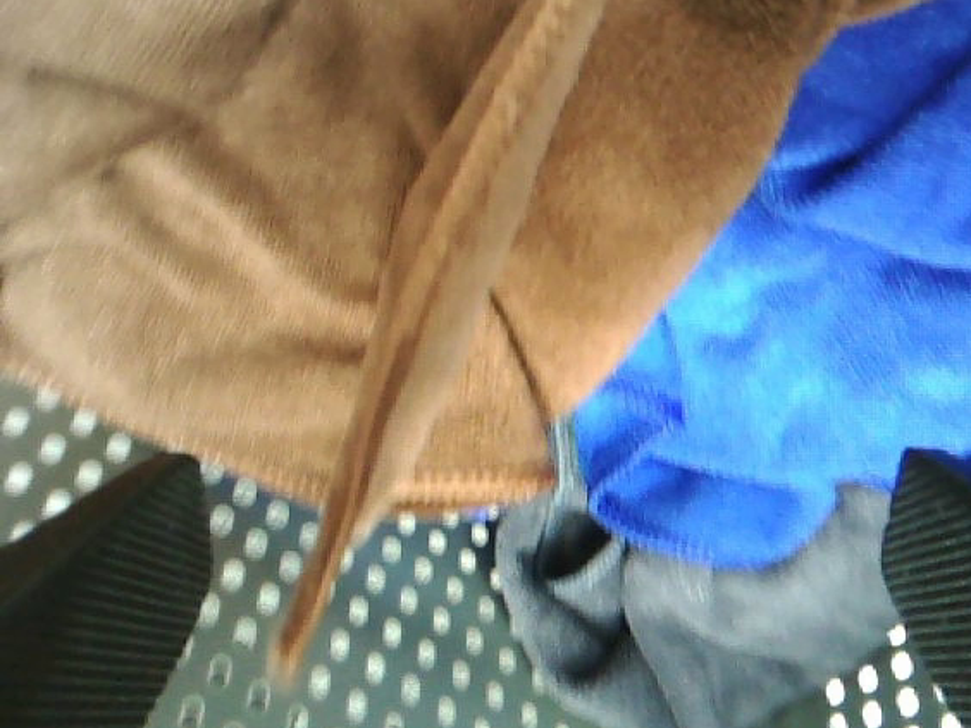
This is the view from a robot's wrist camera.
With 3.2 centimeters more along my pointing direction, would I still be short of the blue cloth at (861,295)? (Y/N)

Y

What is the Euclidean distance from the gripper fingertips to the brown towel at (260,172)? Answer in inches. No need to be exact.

I'd put it at 4 inches.

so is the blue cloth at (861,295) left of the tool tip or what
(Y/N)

N

